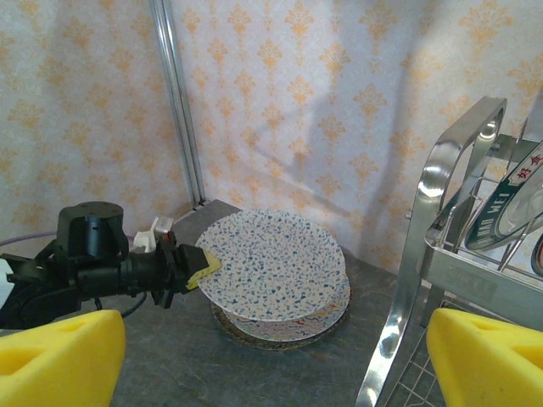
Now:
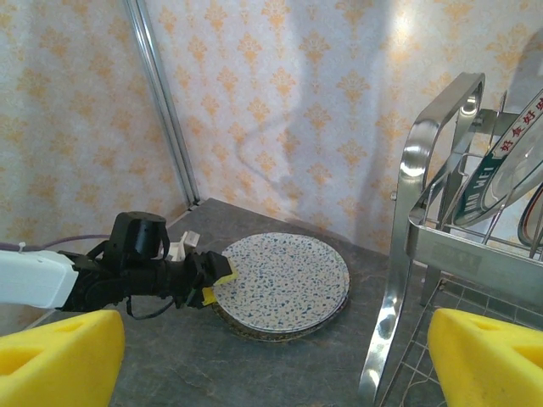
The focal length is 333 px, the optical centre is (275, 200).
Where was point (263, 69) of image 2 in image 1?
[281, 76]
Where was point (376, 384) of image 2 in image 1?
[373, 403]
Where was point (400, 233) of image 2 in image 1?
[412, 253]
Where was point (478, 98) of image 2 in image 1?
[498, 123]
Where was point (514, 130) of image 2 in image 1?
[533, 158]
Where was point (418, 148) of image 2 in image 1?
[438, 169]
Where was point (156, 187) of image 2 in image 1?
[163, 184]
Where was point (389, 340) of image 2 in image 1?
[390, 359]
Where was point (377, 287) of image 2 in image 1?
[377, 304]
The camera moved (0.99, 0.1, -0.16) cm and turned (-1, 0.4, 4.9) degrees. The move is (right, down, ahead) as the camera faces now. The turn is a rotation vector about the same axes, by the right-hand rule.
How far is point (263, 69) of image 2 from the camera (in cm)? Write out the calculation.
In image 1: (281, 76)
Lens distortion: small
Corrected for the turn = (281, 76) rotated by (1, -0.4, -4.9) degrees = (268, 69)
Parallax in x = 268 - 263 = 5 px, too small to triangulate
Depth ≈ 64.2 cm
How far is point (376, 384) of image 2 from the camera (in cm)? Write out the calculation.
In image 1: (373, 403)
Lens distortion: small
Corrected for the turn = (373, 403) rotated by (1, -0.4, -4.9) degrees = (386, 386)
Parallax in x = 386 - 376 = 10 px
Pixels from centre = 386 - 275 = 111 px
Depth = (focal length × move right - pixels from centre × move ahead) / parallax = (333 × 0.99 - 111 × (-0.16)) / 10 = (329.67 - (-17.76)) / 10 = 347.43 / 10 = 34.7 cm
